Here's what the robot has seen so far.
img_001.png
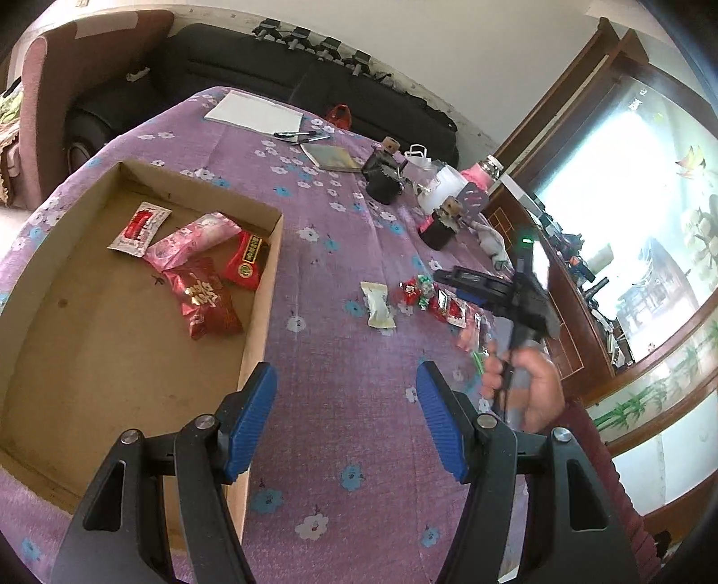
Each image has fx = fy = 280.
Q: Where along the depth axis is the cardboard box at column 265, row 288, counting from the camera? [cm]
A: about 22.5cm
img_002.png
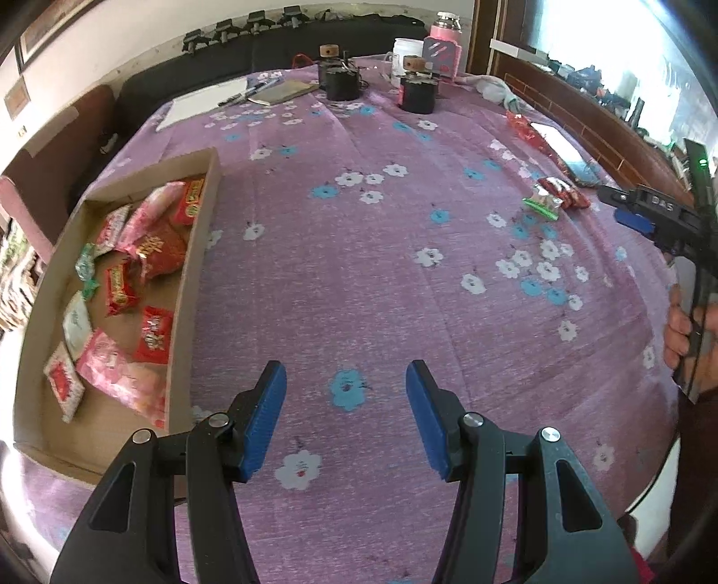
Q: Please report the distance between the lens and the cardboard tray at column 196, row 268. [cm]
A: about 17.6cm
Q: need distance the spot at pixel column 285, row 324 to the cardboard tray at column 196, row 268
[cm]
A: about 7.7cm
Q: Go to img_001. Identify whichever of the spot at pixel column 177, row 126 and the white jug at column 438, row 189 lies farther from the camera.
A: the white jug at column 438, row 189
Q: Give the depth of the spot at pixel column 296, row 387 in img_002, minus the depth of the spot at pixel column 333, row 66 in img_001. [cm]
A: -93.8cm
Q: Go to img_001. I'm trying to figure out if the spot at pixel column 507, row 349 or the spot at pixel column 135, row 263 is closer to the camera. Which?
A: the spot at pixel column 135, row 263
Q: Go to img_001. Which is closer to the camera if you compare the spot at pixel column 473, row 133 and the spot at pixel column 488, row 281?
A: the spot at pixel column 488, row 281
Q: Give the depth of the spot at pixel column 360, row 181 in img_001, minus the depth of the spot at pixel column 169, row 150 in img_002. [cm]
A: 18.3cm
